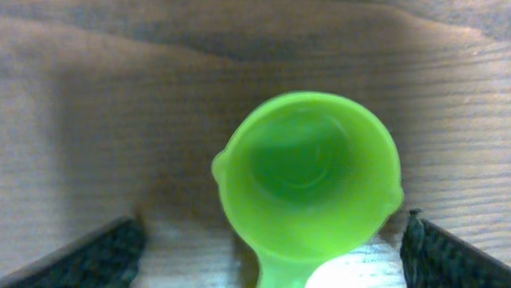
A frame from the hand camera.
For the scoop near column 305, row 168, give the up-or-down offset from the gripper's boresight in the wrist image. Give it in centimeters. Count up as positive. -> 2.0
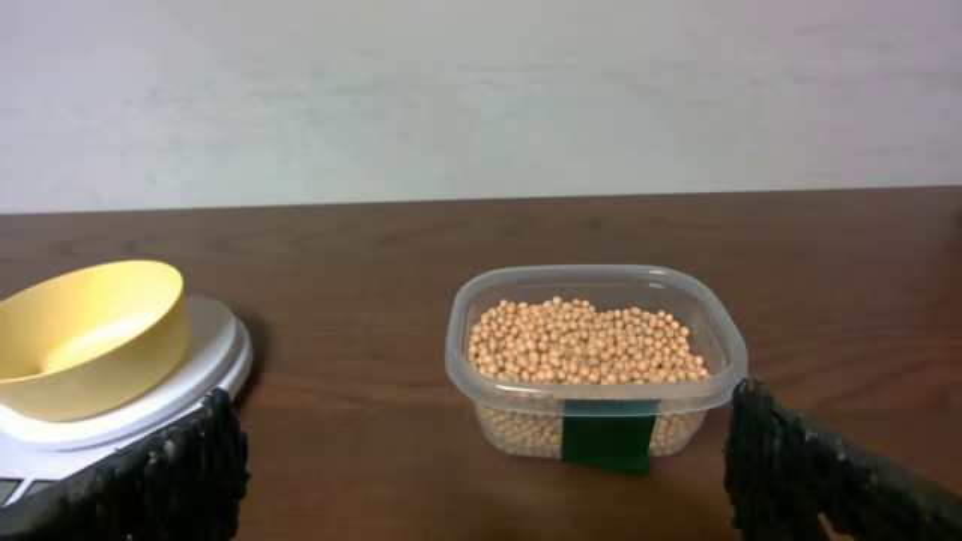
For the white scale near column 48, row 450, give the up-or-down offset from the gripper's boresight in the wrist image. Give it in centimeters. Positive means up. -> -13.5
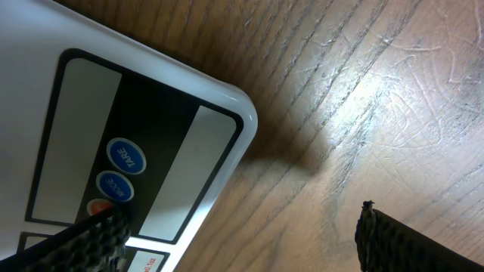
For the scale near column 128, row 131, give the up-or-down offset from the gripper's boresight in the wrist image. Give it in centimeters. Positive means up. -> 4.0
